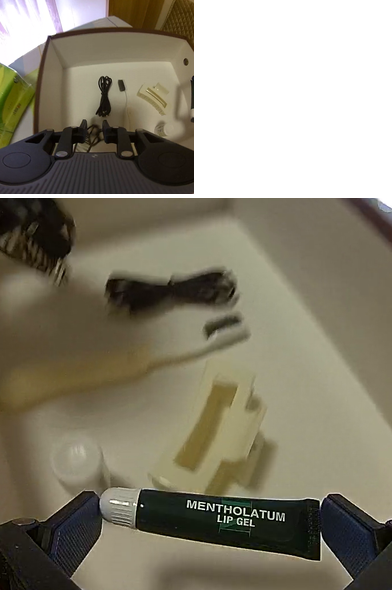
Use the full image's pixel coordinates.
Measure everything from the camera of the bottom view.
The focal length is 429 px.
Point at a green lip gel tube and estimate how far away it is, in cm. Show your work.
Location: (225, 520)
Opposite edges: (102, 516), (320, 530)
Apparent size = √((320 - 102)² + (530 - 516)²) = 218 px
Actual size ≈ 7.1 cm
Depth = focal length × actual size / apparent size = 429 × 7.1 / 218 = 14.0 cm
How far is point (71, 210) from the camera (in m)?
0.31
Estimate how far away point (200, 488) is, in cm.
21.5
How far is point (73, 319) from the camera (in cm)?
29.2
